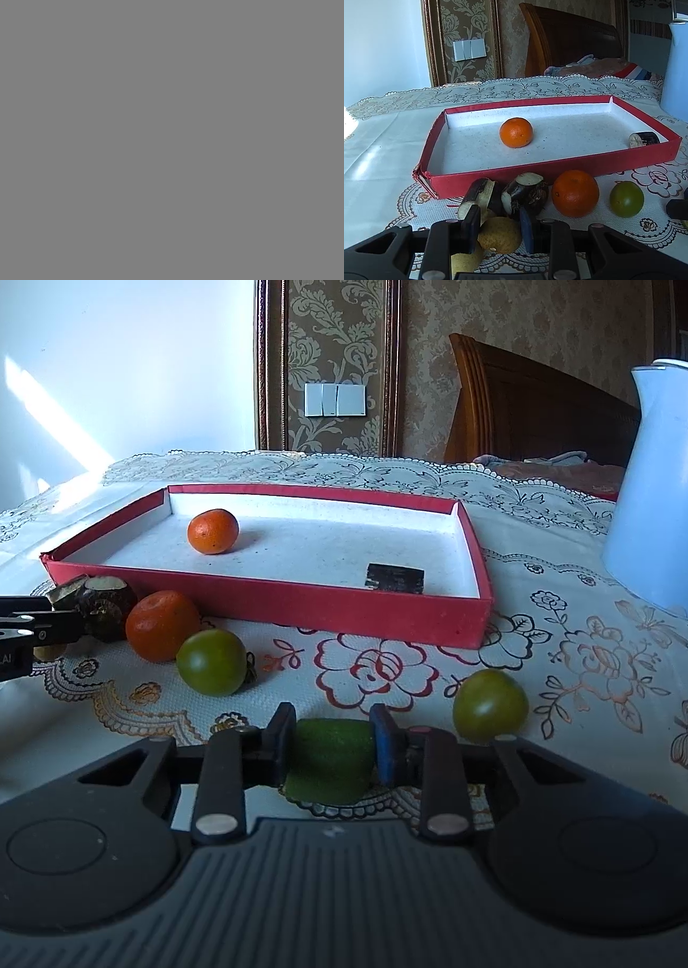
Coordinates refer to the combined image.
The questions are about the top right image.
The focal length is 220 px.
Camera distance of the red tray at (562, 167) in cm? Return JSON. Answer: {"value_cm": 21.0}
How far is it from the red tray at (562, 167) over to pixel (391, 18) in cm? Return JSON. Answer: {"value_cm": 87.0}
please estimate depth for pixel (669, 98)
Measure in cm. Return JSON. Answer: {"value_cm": 42.3}
